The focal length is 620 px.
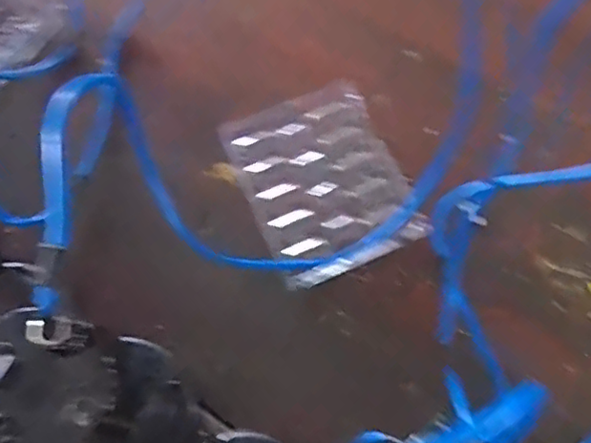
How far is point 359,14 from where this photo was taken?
742mm

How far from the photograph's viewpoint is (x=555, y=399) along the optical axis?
55.6cm

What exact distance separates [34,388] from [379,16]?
600 mm

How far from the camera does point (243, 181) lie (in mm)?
600

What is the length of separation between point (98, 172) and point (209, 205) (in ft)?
0.38

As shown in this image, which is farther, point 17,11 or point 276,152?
point 17,11

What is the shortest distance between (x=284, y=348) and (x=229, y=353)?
0.05 metres

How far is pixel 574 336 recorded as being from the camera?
0.57 metres

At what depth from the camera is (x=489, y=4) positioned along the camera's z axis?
379 mm

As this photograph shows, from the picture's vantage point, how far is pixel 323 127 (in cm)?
61.7

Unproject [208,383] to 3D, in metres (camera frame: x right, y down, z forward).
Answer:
(-0.082, 0.152, 0.577)

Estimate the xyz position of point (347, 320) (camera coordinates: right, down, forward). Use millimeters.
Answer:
(48, 92, 577)

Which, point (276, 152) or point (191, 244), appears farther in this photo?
point (276, 152)

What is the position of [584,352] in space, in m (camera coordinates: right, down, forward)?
(0.262, 0.119, 0.570)

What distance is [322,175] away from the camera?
600 millimetres

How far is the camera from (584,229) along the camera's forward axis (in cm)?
61.6

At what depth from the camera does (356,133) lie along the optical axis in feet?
2.01

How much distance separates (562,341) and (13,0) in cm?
66.9

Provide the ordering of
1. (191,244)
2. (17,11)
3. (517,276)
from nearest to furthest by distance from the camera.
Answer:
(191,244) < (517,276) < (17,11)

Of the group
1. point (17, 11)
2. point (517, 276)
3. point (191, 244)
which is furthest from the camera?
point (17, 11)

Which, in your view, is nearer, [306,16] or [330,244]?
[330,244]

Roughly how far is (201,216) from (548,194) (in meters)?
0.35

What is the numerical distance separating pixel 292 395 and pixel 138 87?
34.2cm
